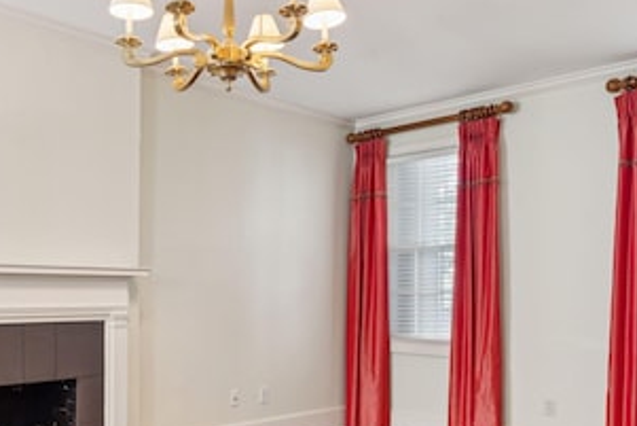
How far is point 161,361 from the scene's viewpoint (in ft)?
15.3

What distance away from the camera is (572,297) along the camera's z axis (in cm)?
517

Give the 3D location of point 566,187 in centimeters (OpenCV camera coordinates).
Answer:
(174, -15, 527)

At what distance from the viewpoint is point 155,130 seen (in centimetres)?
475

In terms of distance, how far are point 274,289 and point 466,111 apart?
2035 mm

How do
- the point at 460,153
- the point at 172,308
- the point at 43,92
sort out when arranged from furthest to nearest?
the point at 460,153, the point at 172,308, the point at 43,92

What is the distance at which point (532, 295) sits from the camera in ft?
17.6

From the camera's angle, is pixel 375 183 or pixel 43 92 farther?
pixel 375 183

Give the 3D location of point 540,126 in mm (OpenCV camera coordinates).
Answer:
(1593, -604, 5439)

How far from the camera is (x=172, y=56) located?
2764 millimetres

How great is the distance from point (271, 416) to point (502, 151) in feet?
8.96

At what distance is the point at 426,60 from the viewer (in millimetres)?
4890

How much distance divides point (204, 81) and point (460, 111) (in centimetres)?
206

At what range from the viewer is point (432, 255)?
5.93 meters

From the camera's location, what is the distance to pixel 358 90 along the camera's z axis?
18.1 ft

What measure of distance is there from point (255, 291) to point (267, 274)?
7.7 inches

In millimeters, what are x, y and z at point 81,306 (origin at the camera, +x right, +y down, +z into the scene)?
(-1420, 555, 3962)

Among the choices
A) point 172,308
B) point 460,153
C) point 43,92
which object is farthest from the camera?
point 460,153

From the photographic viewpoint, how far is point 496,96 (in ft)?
18.5

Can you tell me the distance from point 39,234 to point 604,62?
3830 millimetres

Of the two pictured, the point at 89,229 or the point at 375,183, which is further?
the point at 375,183

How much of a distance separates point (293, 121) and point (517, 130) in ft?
5.70

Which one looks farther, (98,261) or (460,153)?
(460,153)
